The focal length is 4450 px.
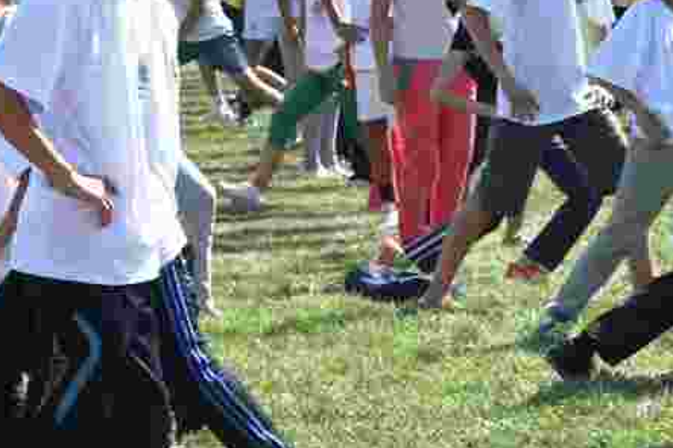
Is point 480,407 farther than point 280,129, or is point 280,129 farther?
point 280,129

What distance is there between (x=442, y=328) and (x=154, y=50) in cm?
798

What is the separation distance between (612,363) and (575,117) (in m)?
2.82

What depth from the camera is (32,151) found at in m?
10.8

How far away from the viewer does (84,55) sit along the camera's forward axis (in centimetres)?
1091

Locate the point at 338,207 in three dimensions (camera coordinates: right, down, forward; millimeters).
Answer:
(9, -99, 26401)

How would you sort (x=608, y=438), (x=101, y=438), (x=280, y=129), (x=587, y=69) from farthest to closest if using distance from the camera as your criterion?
(x=280, y=129), (x=587, y=69), (x=608, y=438), (x=101, y=438)

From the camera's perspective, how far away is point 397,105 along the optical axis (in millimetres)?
22780

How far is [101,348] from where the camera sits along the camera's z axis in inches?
433

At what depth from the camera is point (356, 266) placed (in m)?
22.1

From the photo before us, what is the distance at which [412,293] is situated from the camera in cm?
2048

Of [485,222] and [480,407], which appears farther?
[485,222]

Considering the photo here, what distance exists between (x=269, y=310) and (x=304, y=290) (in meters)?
0.94

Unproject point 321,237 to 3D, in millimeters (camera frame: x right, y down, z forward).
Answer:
(-83, 75, 24360)

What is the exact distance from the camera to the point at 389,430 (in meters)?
15.7

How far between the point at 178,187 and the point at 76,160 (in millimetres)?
6256

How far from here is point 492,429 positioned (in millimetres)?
15699

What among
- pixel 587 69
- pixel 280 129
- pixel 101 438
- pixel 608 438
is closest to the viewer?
pixel 101 438

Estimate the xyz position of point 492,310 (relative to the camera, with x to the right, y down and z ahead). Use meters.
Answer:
(0.70, 0.39, 19.90)

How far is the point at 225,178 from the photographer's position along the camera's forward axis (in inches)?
1171

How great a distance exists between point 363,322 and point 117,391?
27.8 ft

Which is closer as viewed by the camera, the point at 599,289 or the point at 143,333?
the point at 143,333

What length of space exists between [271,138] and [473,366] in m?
8.91
